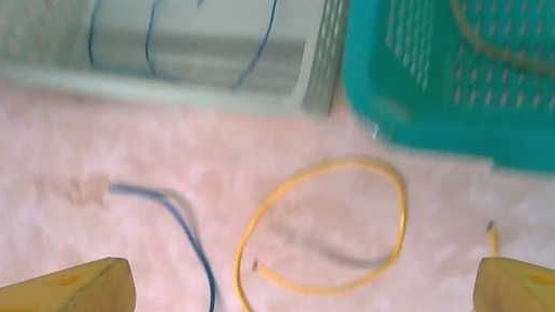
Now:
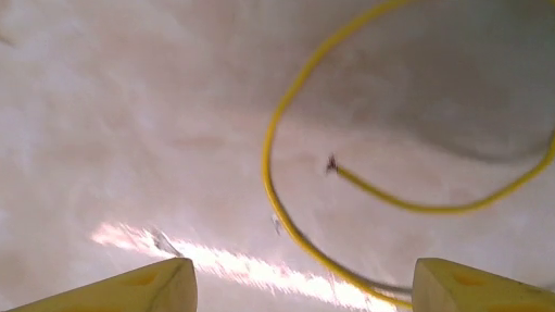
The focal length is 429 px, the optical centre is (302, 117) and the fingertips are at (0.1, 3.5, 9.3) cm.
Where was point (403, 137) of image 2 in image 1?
[311, 252]
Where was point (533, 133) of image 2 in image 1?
[384, 246]
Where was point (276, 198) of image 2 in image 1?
[242, 294]
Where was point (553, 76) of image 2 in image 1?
[390, 212]
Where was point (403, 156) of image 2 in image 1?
[312, 264]
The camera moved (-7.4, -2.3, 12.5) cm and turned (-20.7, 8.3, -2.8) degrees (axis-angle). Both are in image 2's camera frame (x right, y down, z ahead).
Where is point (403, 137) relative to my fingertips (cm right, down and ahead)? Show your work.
Match in image 1: (311, 252)
Lens distortion: small
Corrected for the turn = (311, 252) rotated by (20.7, -8.3, 2.8) degrees = (246, 92)
Shift in x = 246 - 403 = -157 px
Pixels from centre = 246 - 302 = -56 px
Depth = (focal length * move right - pixels from centre * move ahead) / shift = (429 * (-7.4) - (-56) * 12.5) / (-157) = (-3174.6 - (-700)) / (-157) = -2474.6 / (-157) = 15.8 cm
Right of the camera = (x - centre x) * depth / focal length = (403 - 302) * 15.8 / 429 = 3.7 cm
Down from the camera = (y - centre y) * depth / focal length = (137 - 117) * 15.8 / 429 = 0.7 cm
Offset = (right, down, depth) - fingertips = (3.7, 0.7, 15.8) - (0.1, 3.5, 9.3) = (3.6, -2.8, 6.5) cm
If I closed now, would that point be between the fingertips? no
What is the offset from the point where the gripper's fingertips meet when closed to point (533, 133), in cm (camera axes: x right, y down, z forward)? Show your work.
Match in image 1: (384, 246)
Lens distortion: small
Corrected for the turn = (384, 246) rotated by (20.7, -8.3, 2.8) degrees = (316, 88)
Shift in x = 316 - 533 = -217 px
Pixels from centre = 316 - 302 = 14 px
Depth = (focal length * move right - pixels from centre * move ahead) / shift = (429 * (-7.4) - 14 * 12.5) / (-217) = (-3174.6 - 175) / (-217) = -3349.6 / (-217) = 15.4 cm
Right of the camera = (x - centre x) * depth / focal length = (533 - 302) * 15.4 / 429 = 8.3 cm
Down from the camera = (y - centre y) * depth / focal length = (133 - 117) * 15.4 / 429 = 0.6 cm
Offset = (right, down, depth) - fingertips = (8.3, 0.6, 15.4) - (0.1, 3.5, 9.3) = (8.2, -2.9, 6.1) cm
If I closed now, would that point be between the fingertips? no
